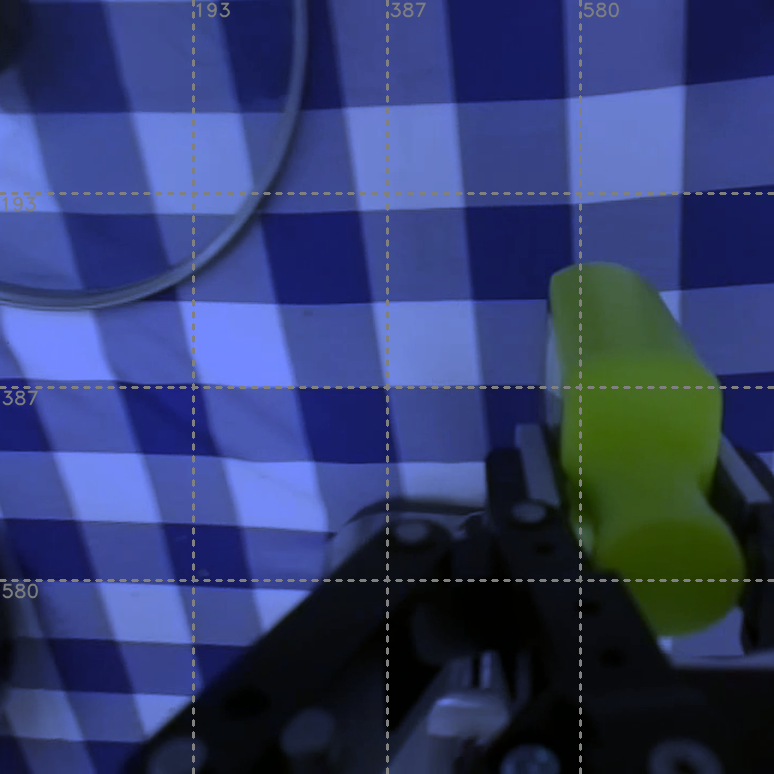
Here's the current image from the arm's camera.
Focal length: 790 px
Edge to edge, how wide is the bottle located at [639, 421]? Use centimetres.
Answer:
3.1 cm
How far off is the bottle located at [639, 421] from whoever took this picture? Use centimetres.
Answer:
14.9 cm
